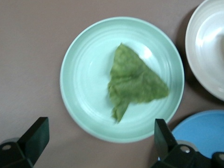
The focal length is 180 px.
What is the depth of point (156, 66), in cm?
30.8
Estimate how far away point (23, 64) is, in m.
0.308
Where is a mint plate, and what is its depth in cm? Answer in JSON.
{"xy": [85, 85], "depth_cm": 29.9}
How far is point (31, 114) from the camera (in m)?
0.300
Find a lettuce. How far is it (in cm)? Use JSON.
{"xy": [135, 80], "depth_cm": 29.1}
